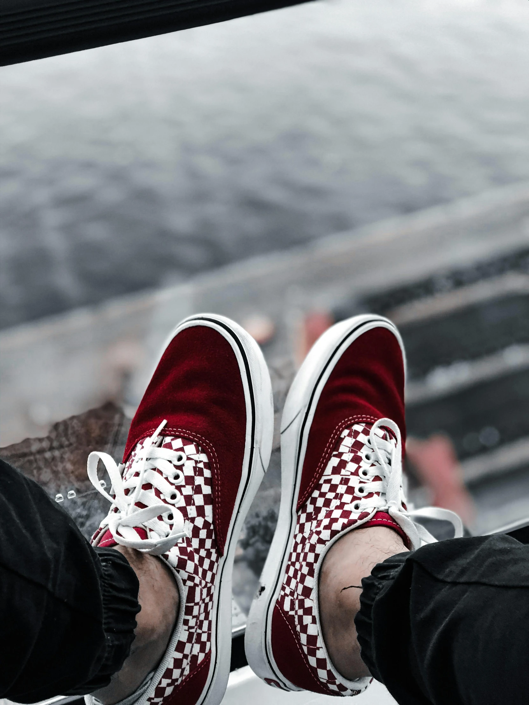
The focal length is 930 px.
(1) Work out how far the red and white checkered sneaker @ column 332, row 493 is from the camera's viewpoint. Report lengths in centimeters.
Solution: 68.6 cm.
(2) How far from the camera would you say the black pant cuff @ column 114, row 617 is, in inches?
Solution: 21.0 in.
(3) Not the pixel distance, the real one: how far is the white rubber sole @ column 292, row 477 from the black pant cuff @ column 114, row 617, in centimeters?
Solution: 20.5 cm.
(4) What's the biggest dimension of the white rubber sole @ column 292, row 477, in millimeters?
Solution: 268 mm.
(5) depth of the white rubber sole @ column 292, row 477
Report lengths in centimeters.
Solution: 69.9 cm.
